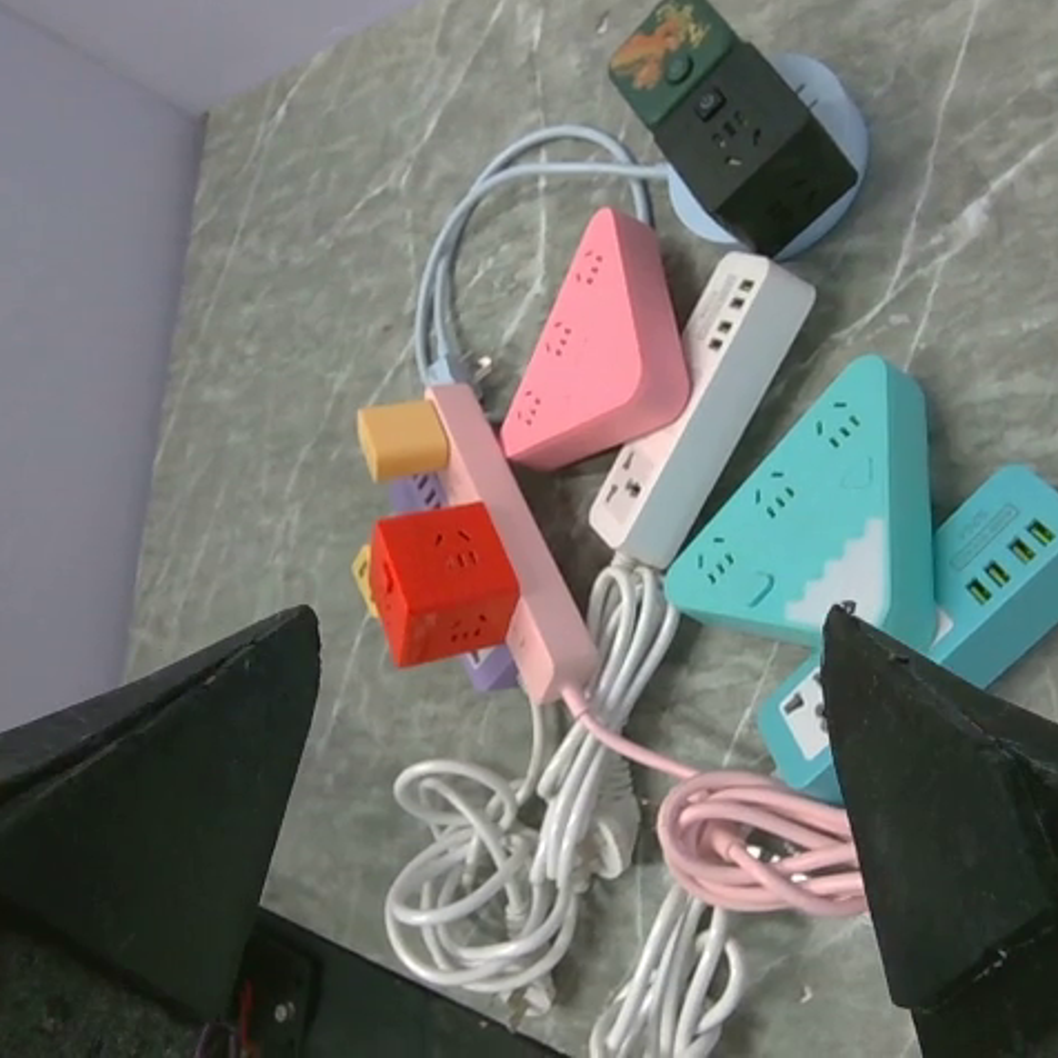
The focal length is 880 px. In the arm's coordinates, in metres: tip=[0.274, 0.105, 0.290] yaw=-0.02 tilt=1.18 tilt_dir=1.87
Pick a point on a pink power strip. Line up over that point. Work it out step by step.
Pink power strip: pixel (552, 647)
Going straight down, the gripper lands at: (996, 667)
Gap right in the picture ≈ -0.185 m
Gap up in the picture ≈ 0.011 m
Picture right, in the arm's axes = (cos(yaw), sin(yaw)) = (cos(-0.02), sin(-0.02)) = (1.000, -0.020)
Picture up, in the arm's axes = (-sin(yaw), cos(yaw)) = (0.020, 1.000)
Move = gap right × picture right + gap up × picture up = -0.185 × (1.000, -0.020) + 0.011 × (0.020, 1.000) = (-0.185, 0.015) m
New position = tip + move = (0.274, 0.105) + (-0.185, 0.015) = (0.089, 0.120) m
Length of the move = √((-0.185)² + 0.015²) = 0.186 m
Already lined up (within 0.02 m)? 0.186 ≥ 0.02, so no
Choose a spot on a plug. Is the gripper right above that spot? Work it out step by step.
Plug: pixel (607, 378)
Going straight down, the gripper lands at: (996, 667)
Gap right in the picture ≈ -0.151 m
Gap up in the picture ≈ 0.141 m
Picture right, in the arm's axes = (cos(yaw), sin(yaw)) = (cos(-0.02), sin(-0.02)) = (1.000, -0.020)
Picture up, in the arm's axes = (-sin(yaw), cos(yaw)) = (0.020, 1.000)
Move = gap right × picture right + gap up × picture up = -0.151 × (1.000, -0.020) + 0.141 × (0.020, 1.000) = (-0.148, 0.144) m
New position = tip + move = (0.274, 0.105) + (-0.148, 0.144) = (0.126, 0.249) m
Length of the move = √((-0.148)² + 0.144²) = 0.206 m
Lined up (within 0.02 m)? 0.206 ≥ 0.02, so no
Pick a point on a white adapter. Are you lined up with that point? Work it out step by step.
White adapter: pixel (750, 312)
Going straight down, the gripper lands at: (996, 667)
Gap right in the picture ≈ -0.082 m
Gap up in the picture ≈ 0.164 m
Picture right, in the arm's axes = (cos(yaw), sin(yaw)) = (cos(-0.02), sin(-0.02)) = (1.000, -0.020)
Picture up, in the arm's axes = (-sin(yaw), cos(yaw)) = (0.020, 1.000)
Move = gap right × picture right + gap up × picture up = -0.082 × (1.000, -0.020) + 0.164 × (0.020, 1.000) = (-0.079, 0.166) m
New position = tip + move = (0.274, 0.105) + (-0.079, 0.166) = (0.195, 0.271) m
Length of the move = √((-0.079)² + 0.166²) = 0.184 m
Lined up (within 0.02 m)? 0.184 ≥ 0.02, so no
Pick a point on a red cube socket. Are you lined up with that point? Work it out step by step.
Red cube socket: pixel (438, 574)
Going straight down, the gripper lands at: (996, 667)
Gap right in the picture ≈ -0.225 m
Gap up in the picture ≈ 0.047 m
Picture right, in the arm's axes = (cos(yaw), sin(yaw)) = (cos(-0.02), sin(-0.02)) = (1.000, -0.020)
Picture up, in the arm's axes = (-sin(yaw), cos(yaw)) = (0.020, 1.000)
Move = gap right × picture right + gap up × picture up = -0.225 × (1.000, -0.020) + 0.047 × (0.020, 1.000) = (-0.224, 0.052) m
New position = tip + move = (0.274, 0.105) + (-0.224, 0.052) = (0.050, 0.157) m
Length of the move = √((-0.224)² + 0.052²) = 0.230 m
Lined up (within 0.02 m)? 0.230 ≥ 0.02, so no
